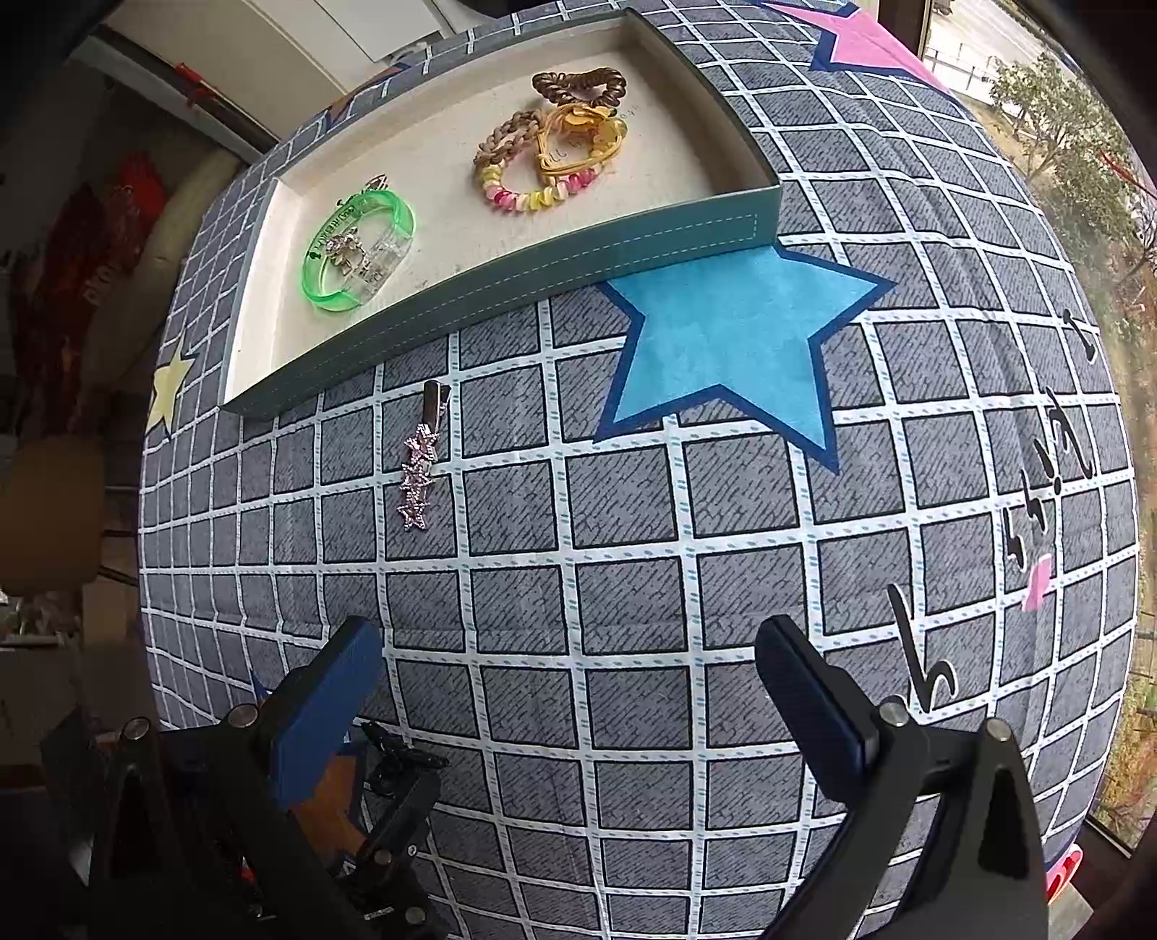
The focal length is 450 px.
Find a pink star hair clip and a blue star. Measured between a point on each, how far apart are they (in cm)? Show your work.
Pink star hair clip: pixel (424, 445), depth ~ 17.4 cm
Blue star: pixel (732, 327), depth ~ 15.0 cm
Gap in the image plane ~ 12.7 cm
Depth gap = 17.4 - 15.0 = 2.4 cm
Distance = sqrt(gap in the image plane**2 + depth gap**2) = sqrt(12.7**2 + 2.4**2) = 12.9 cm
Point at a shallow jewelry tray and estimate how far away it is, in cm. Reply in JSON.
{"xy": [688, 187], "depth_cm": 15.7}
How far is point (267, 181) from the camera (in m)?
0.293
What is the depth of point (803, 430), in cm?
13.9
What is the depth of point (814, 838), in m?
0.117
